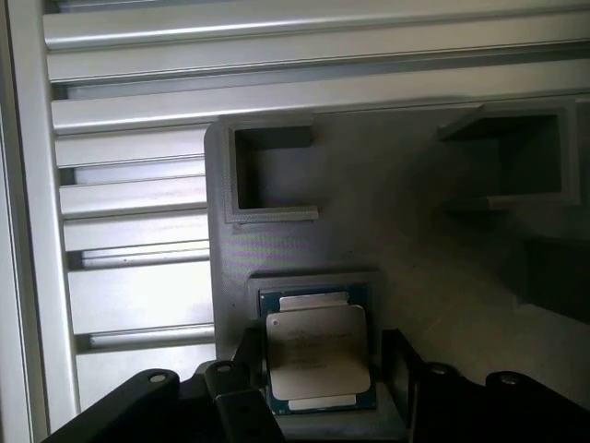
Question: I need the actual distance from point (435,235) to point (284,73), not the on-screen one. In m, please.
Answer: Around 0.10 meters.

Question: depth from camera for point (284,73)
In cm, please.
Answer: Around 17 centimeters.

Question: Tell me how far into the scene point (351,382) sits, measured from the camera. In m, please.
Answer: That's 0.15 meters.

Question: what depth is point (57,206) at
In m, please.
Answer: It's 0.17 meters away.

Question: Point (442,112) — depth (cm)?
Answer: That's 16 centimeters.

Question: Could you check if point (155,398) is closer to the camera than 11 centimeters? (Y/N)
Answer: Y

